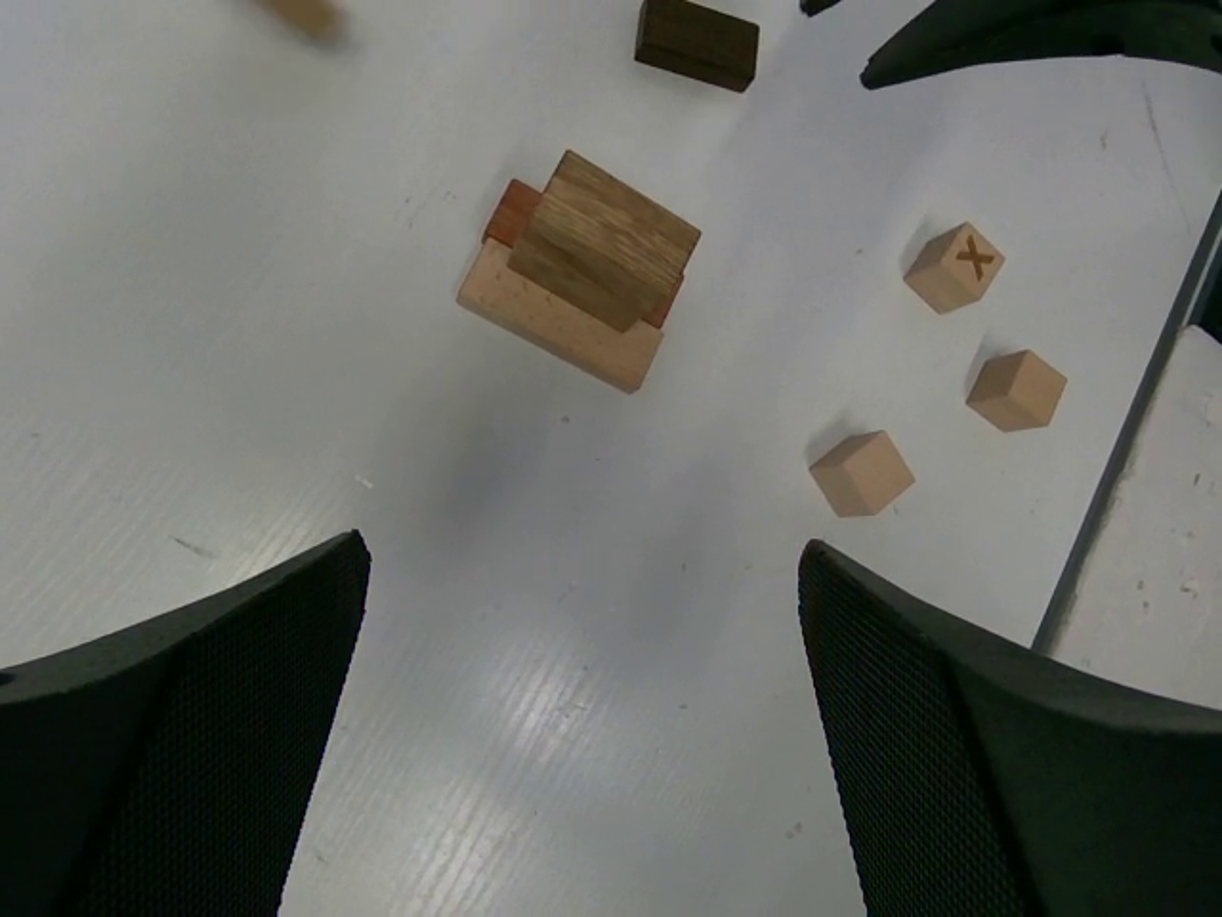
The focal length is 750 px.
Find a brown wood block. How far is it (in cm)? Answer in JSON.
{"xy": [499, 295], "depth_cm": 32.3}
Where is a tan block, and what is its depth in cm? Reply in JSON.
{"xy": [863, 472], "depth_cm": 34.8}
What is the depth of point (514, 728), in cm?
32.3
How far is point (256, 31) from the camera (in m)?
0.317
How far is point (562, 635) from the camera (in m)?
0.332
